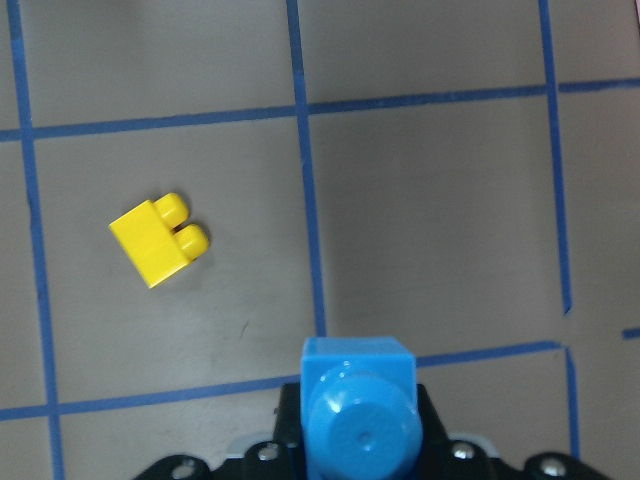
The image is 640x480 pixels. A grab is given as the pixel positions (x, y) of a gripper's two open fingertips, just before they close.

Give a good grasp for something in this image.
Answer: [[119, 260], [209, 215]]

